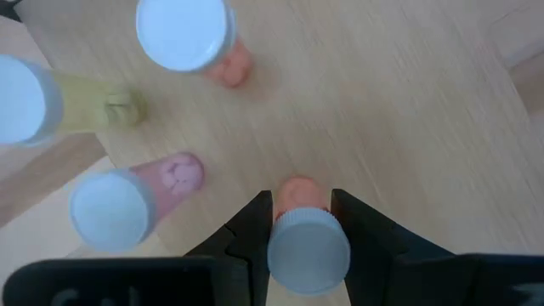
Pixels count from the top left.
camera range to the point at column 98, row 148 = 19 centimeters.
viewer distance to the white cap at column 308, row 252 = 7 centimeters.
viewer distance to the point at column 483, row 122 = 13 centimeters.
farther from camera (the point at column 209, row 14 vs the point at column 248, row 86) = The point at column 248, row 86.
the point at column 466, row 129 z distance from camera = 13 centimeters.
